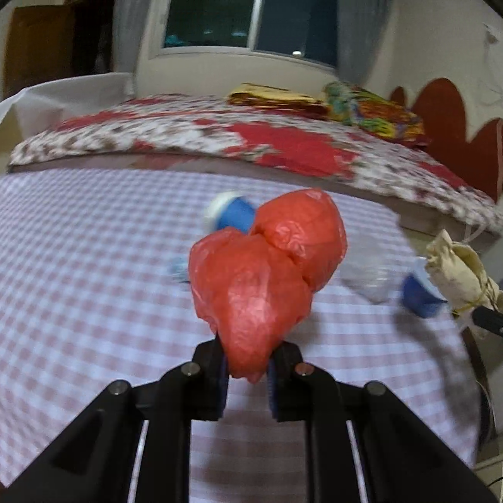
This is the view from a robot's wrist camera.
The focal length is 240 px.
**Question:** The red plastic bag seen at (301, 222) is the destination. Which way should the blue paper cup seen at (421, 297) be pushed: left or right?
A) left B) right
**Answer:** A

**Question:** Considering the gripper fingers open to 0.8 inches, is the red plastic bag seen at (301, 222) narrow enough to fit between them?
A) No B) Yes
**Answer:** A

**Question:** to bring the blue paper cup seen at (421, 297) to the red plastic bag seen at (301, 222), closer to camera or farther from camera?
A) closer B) farther
**Answer:** A

